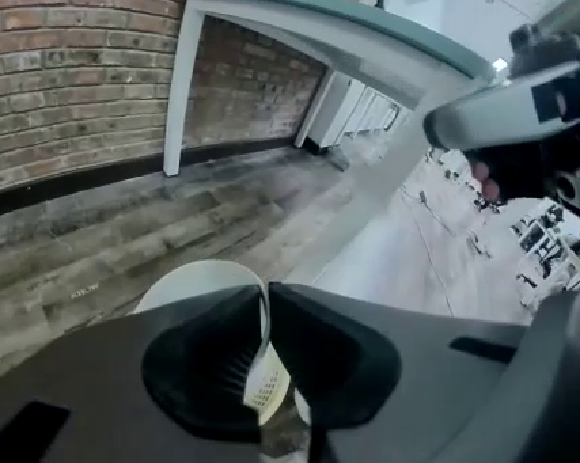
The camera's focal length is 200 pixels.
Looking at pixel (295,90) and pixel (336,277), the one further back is pixel (295,90).
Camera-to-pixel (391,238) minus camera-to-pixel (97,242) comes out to 32.2 inches.
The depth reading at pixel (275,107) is 43.4 inches.
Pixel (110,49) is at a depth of 11.8 inches.
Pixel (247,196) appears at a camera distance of 37.9 inches.
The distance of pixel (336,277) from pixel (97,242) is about 35.9 inches.
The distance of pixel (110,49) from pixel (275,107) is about 37.3 inches.
